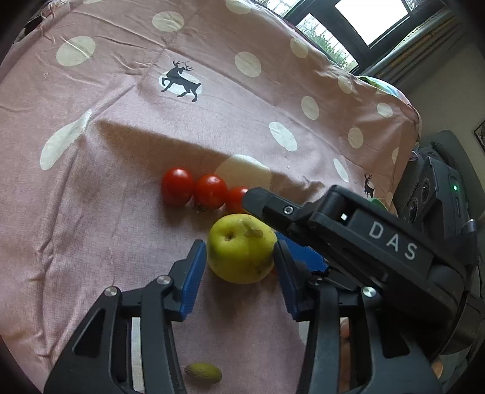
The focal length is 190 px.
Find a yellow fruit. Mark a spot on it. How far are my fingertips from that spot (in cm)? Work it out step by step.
Where the fingertips would meet: pixel (242, 247), depth ≈ 13.1 cm
Yellow fruit: pixel (239, 241), depth ≈ 10.7 cm
Ahead = object depth - fingertip depth = 10.7 - 13.1 = -2.4 cm
Right of the fingertips ≈ -0.2 cm
Down from the fingertips ≈ -1.0 cm
Distance = sqrt(ahead^2 + right^2 + down^2) = sqrt((-2.4)^2 + (-0.2)^2 + (-1.0)^2) = 2.6 cm
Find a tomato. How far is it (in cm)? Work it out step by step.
Position in the image: (177, 182)
Edge pixels: (175, 205), (179, 167)
Apparent span = sqrt((179 - 175)^2 + (205 - 167)^2) = 38 px
Real span ≈ 3.0 cm
Depth = focal length * real span / apparent span = 190 * 3.0 / 38 = 15.0 cm
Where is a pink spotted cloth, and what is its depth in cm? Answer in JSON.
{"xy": [91, 133], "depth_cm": 10.2}
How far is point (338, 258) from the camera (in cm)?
6.3
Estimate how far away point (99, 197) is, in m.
0.106
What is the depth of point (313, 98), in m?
0.410
